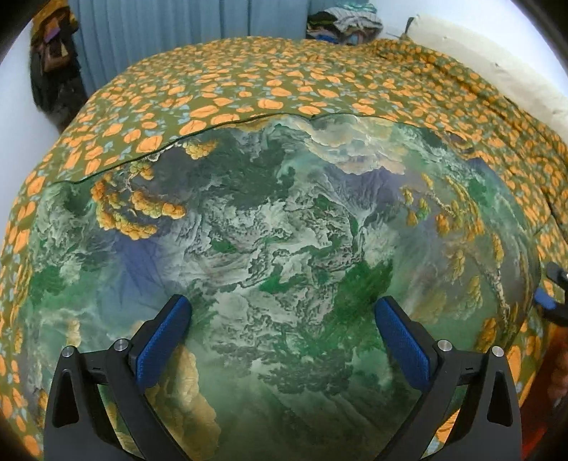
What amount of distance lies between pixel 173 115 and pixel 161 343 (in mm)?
381

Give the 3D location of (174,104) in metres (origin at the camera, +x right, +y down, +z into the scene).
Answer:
(-0.213, -0.249, 0.342)

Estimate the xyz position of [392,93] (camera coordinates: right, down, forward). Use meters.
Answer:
(0.302, -0.384, 0.470)

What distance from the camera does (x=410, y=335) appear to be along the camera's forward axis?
70 mm

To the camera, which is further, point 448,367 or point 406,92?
point 406,92

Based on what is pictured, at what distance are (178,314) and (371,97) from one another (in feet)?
1.776

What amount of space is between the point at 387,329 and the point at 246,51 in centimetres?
101.4

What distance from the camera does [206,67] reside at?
0.521 meters

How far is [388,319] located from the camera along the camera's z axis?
8.9cm

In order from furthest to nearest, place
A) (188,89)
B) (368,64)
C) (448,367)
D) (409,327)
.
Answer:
(368,64)
(188,89)
(409,327)
(448,367)

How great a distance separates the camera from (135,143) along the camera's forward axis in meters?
0.268

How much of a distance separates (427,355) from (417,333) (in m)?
0.014

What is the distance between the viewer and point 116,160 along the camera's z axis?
9.67 inches

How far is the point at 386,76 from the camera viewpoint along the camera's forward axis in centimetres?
60.0

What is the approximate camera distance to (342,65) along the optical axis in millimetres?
601

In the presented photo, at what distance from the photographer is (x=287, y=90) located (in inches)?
15.12

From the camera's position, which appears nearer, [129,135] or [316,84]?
[129,135]
